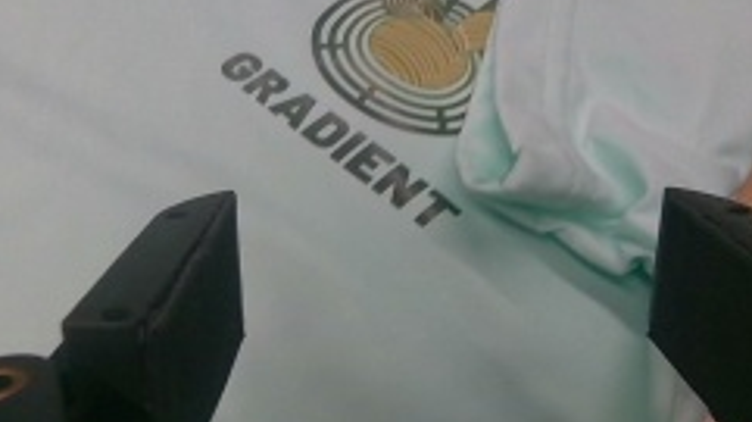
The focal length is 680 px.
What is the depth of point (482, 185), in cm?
13.9
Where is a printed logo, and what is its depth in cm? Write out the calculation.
Location: (400, 35)
Edges: (335, 3), (483, 52)
Apparent size = √((483 - 335)² + (52 - 3)²) = 156 px
Real size ≈ 4.0 cm
Distance = focal length × real size / apparent size = 680 × 4.0 / 156 = 17.4 cm
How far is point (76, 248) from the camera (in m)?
0.139
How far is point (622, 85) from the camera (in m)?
0.161
